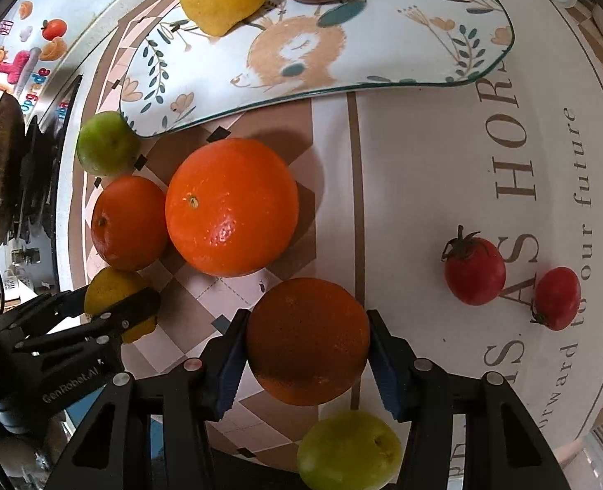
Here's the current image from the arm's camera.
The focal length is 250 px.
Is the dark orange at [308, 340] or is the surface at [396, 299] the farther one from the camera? Between the dark orange at [308, 340] and the surface at [396, 299], the one lying at greater depth is the surface at [396, 299].
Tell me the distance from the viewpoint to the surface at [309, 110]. From the lens, the surface at [309, 110] is about 12.7 centimeters away.
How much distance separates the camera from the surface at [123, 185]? The surface at [123, 185] sits 12.5 centimeters from the camera.
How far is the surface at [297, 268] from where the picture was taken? Along the camera's viewing axis, the surface at [297, 268] is 13.4 centimeters out.
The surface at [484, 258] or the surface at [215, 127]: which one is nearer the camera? Between the surface at [484, 258] and the surface at [215, 127], the one closer to the camera is the surface at [484, 258].
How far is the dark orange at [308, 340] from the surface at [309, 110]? As the crow flies, the dark orange at [308, 340] to the surface at [309, 110] is 11.6 centimeters.
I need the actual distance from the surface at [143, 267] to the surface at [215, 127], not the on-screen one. Going straight from the surface at [143, 267] to the surface at [215, 127] covers 10.2 centimeters.
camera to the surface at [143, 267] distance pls The surface at [143, 267] sits 14.3 centimeters from the camera.
